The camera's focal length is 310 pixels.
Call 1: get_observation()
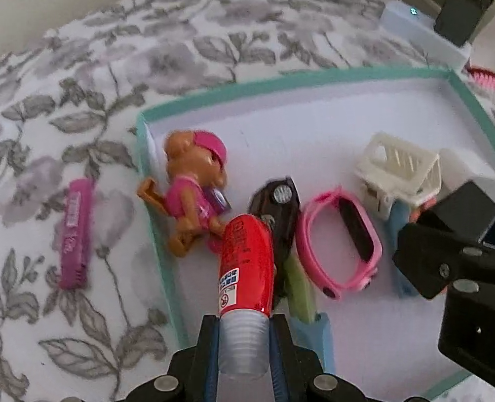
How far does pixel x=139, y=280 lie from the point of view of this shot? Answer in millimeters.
185 mm

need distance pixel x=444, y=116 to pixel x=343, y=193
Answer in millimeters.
165 mm

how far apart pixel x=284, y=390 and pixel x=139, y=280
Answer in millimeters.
137 mm

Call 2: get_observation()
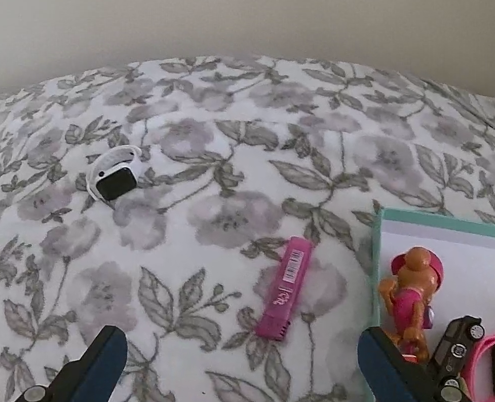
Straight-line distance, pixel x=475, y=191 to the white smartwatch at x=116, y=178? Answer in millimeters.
366 mm

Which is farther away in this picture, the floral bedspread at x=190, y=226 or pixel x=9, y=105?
pixel x=9, y=105

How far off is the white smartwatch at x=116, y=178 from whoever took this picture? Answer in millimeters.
270 mm

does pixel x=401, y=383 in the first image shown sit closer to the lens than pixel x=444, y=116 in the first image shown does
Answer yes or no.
yes

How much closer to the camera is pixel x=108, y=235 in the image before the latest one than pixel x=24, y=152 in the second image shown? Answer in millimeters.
162 mm

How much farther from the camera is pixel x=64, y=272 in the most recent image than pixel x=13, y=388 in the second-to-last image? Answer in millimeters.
95 mm

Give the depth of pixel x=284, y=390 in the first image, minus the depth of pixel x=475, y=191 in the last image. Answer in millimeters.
-196 mm

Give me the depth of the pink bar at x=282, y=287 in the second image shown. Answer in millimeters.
214 mm

